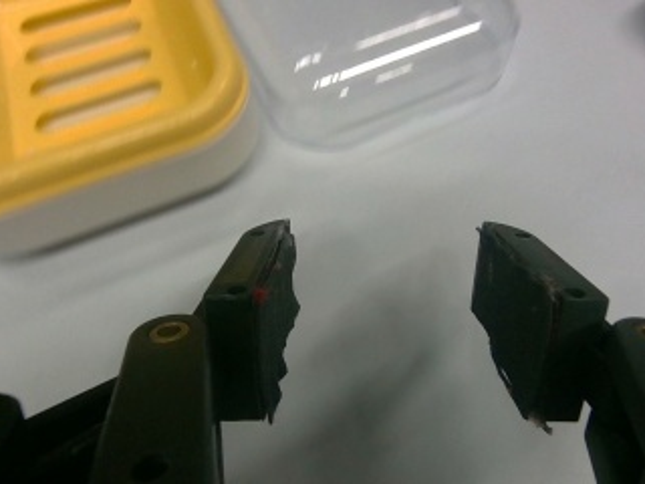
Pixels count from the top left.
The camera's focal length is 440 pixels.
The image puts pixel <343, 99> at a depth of six inches.
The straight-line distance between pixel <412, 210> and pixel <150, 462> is four inches.
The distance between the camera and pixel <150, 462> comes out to two inches.
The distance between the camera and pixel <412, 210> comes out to five inches.
